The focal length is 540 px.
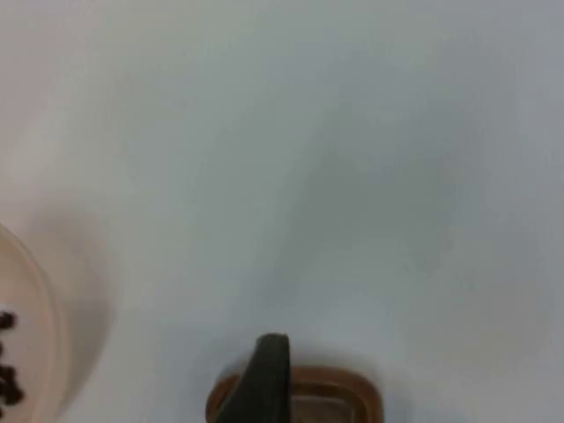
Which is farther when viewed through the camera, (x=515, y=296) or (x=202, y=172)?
(x=202, y=172)

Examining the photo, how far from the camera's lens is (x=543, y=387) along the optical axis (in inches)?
11.24

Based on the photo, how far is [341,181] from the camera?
0.317 metres

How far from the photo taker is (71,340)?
313 mm

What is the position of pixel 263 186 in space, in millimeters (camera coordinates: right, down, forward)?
(-10, -24, 320)

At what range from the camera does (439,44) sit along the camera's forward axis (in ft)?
1.072

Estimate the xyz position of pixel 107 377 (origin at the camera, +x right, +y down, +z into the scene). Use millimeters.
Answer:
(-99, 86, 307)

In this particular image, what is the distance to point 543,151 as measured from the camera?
310mm

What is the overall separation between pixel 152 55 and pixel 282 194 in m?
0.124

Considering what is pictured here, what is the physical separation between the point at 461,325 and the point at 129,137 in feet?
0.736

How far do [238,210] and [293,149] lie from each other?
0.049m

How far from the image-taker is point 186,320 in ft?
1.014

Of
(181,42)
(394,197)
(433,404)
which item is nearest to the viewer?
(433,404)

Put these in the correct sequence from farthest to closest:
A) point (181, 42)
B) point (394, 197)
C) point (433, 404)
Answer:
point (181, 42) > point (394, 197) > point (433, 404)

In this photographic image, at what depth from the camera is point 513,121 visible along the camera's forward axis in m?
0.314

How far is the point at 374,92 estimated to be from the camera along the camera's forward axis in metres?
0.325

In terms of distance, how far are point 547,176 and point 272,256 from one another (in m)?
0.162

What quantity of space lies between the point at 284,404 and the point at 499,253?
0.244 meters

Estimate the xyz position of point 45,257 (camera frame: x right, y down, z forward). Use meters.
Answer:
(-0.141, 0.018, 0.324)

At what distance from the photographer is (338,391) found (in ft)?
0.902

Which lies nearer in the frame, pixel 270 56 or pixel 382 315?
pixel 382 315

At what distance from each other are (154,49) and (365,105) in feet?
0.453
